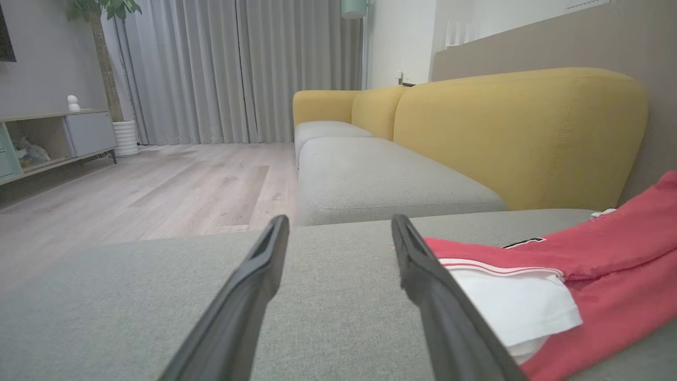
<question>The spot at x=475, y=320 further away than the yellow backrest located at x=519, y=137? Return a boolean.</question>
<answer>False</answer>
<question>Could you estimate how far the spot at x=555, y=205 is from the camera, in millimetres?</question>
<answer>I'd estimate 674 mm.</answer>
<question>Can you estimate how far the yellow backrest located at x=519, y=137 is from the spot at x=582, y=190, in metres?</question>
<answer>Around 0.210 m, point to point.</answer>
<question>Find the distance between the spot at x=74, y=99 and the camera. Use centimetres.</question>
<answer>It's 210.8 cm away.</answer>
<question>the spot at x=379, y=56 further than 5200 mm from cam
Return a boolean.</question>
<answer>False</answer>
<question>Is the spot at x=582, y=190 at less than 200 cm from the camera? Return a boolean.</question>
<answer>True</answer>
